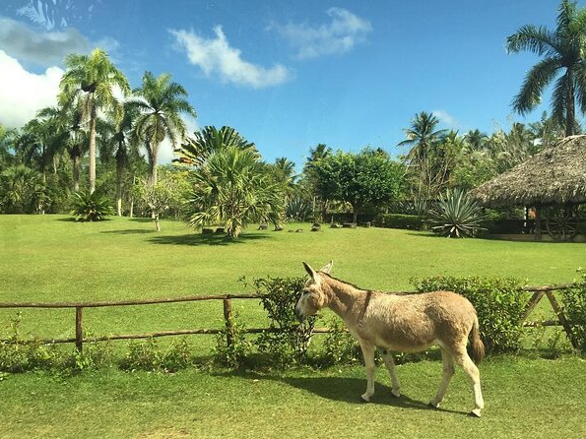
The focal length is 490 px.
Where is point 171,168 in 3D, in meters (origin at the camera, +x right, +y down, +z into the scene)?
(-15.12, -6.34, 61.01)

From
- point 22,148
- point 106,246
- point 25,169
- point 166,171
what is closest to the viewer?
point 106,246

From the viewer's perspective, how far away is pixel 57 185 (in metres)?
53.8

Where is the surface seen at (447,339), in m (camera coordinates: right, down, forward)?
(1.64, 1.27, 5.12)

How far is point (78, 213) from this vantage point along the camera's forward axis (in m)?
33.1

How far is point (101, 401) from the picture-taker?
5.64 m

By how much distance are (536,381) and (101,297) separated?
955 cm

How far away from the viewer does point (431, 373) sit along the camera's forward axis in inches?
248

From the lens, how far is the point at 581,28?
1261 inches

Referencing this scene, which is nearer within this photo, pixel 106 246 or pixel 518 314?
pixel 518 314

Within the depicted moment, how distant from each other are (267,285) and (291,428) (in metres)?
2.24

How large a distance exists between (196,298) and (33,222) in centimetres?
2853

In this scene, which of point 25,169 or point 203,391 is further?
point 25,169

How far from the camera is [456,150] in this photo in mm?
47152

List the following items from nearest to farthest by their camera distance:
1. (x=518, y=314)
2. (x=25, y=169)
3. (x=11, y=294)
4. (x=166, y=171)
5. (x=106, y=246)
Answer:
(x=518, y=314) < (x=11, y=294) < (x=106, y=246) < (x=166, y=171) < (x=25, y=169)

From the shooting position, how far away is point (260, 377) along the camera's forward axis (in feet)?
20.8

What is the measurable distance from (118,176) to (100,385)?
44979mm

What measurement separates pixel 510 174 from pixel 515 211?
8.83 m

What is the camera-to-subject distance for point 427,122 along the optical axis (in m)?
56.1

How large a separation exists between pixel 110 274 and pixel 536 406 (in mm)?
12631

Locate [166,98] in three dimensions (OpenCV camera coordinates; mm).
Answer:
(-11483, -10998, 44531)

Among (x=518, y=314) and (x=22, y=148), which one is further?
(x=22, y=148)

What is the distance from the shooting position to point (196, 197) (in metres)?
22.9
